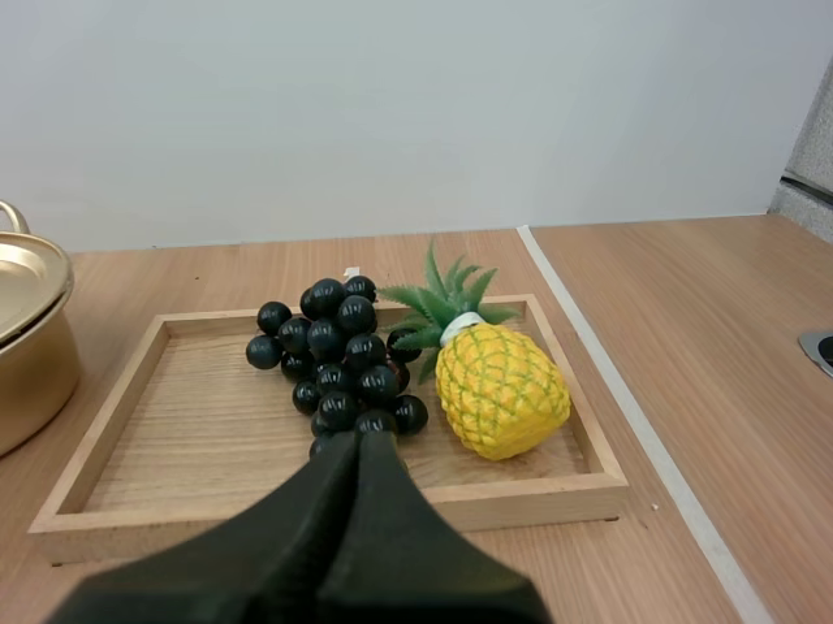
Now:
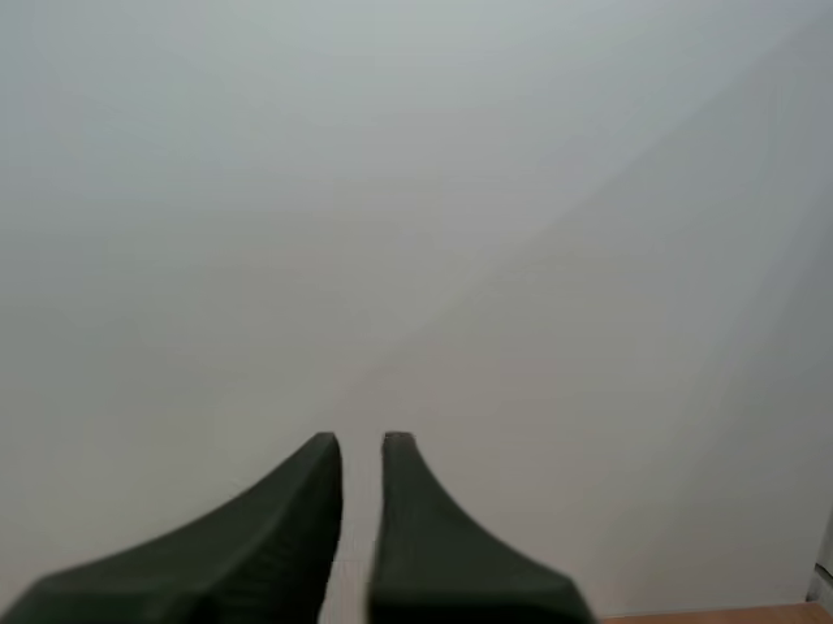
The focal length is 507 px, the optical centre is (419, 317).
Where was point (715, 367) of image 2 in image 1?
out of view
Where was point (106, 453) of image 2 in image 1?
out of view
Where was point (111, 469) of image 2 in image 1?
out of view
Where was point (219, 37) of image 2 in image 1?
out of view
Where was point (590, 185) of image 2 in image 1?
out of view
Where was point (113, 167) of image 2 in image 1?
out of view
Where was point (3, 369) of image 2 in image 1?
out of view
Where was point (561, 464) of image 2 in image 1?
out of view
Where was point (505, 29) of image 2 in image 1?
out of view
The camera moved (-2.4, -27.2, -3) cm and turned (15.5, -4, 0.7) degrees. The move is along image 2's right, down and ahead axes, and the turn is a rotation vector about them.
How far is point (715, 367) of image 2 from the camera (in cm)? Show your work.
In image 1: out of view, so can't triangulate
Depth by eye ≈ 42.5 cm
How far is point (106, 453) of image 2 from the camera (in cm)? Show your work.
In image 1: out of view, so can't triangulate
Depth by eye ≈ 42.8 cm
